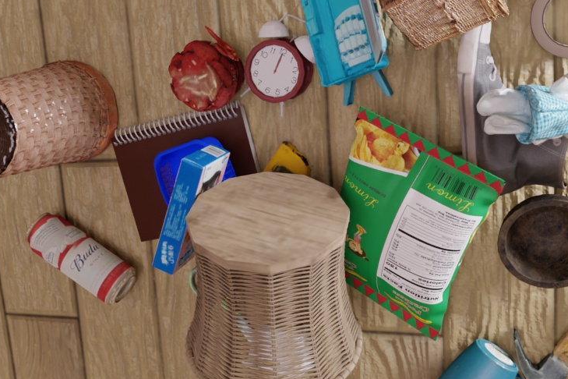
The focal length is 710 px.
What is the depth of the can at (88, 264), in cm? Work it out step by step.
Edges: (33, 224), (129, 292)
Physical span ≈ 17.7 cm
Span in pixels = sqrt((129 - 33)^2 + (292 - 224)^2) = 118 px
Depth = focal length * physical span / span in pixels = 710 * 17.7 / 118 = 106.5 cm
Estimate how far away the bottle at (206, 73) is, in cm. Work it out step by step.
Edges: (177, 98), (234, 49)
Physical span ≈ 9.9 cm
Span in pixels = sqrt((234 - 177)^2 + (98 - 49)^2) = 75 px
Depth = focal length * physical span / span in pixels = 710 * 9.9 / 75 = 93.7 cm
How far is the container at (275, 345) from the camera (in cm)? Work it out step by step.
Edges: (238, 320), (314, 367)
Physical span ≈ 12.2 cm
Span in pixels = sqrt((314 - 238)^2 + (367 - 320)^2) = 89 px
Depth = focal length * physical span / span in pixels = 710 * 12.2 / 89 = 97.3 cm
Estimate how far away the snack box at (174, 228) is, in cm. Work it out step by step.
Edges: (210, 145), (165, 273)
Physical span ≈ 17.2 cm
Span in pixels = sqrt((210 - 165)^2 + (273 - 145)^2) = 136 px
Depth = focal length * physical span / span in pixels = 710 * 17.2 / 136 = 89.8 cm
